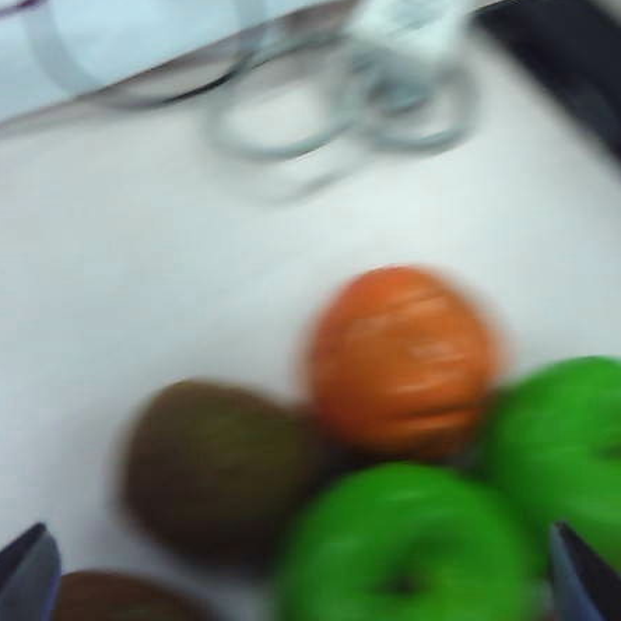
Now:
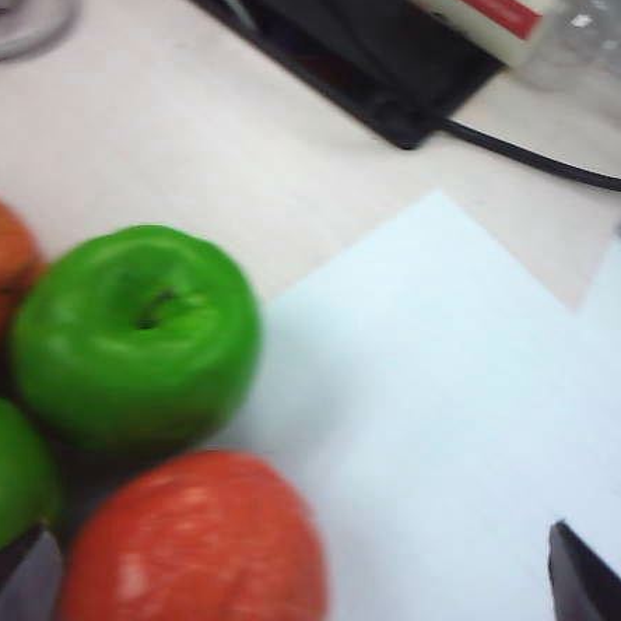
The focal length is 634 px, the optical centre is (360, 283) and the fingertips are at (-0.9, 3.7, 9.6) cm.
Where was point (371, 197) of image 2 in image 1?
out of view
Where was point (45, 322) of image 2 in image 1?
[534, 433]
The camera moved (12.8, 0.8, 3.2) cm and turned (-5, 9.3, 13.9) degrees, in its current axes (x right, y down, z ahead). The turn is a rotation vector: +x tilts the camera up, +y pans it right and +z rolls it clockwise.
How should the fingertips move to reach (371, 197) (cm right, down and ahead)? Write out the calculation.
Same point in image 1: out of view, so can't triangulate
Depth by eye ≈ 31.9 cm
Right of the camera = (x − centre x) × depth / focal length = (371 − 360) × 31.9 / 634 = 0.6 cm
Down from the camera = (y − centre y) × depth / focal length = (197 − 283) × 31.9 / 634 = -4.3 cm
Offset = (right, down, depth) − fingertips = (0.6, -4.3, 31.9) − (-0.9, 3.7, 9.6) = (1.5, -8.0, 22.3) cm
Would the fingertips close on that exact spot? no
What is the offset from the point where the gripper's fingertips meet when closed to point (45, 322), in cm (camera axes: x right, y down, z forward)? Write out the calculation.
Same point in image 1: (534, 433)
Lens distortion: small
Corrected for the turn = (534, 433) rotated by (5, -9.3, -13.9) degrees = (449, 340)
Disparity in x = 449 − 45 = 404 px
Pixels from centre = 449 − 360 = 89 px
Depth = (focal length × move right − pixels from centre × move ahead) / disparity = (634 × 12.8 − 89 × 3.2) / 404 = (8115.2 − 284.8) / 404 = 7830.4 / 404 = 19.4 cm
Right of the camera = (x − centre x) × depth / focal length = (45 − 360) × 19.4 / 634 = -9.6 cm
Down from the camera = (y − centre y) × depth / focal length = (322 − 283) × 19.4 / 634 = 1.2 cm
Offset = (right, down, depth) − fingertips = (-9.6, 1.2, 19.4) − (-0.9, 3.7, 9.6) = (-8.7, -2.5, 9.8) cm
Would the fingertips close on that exact spot? no
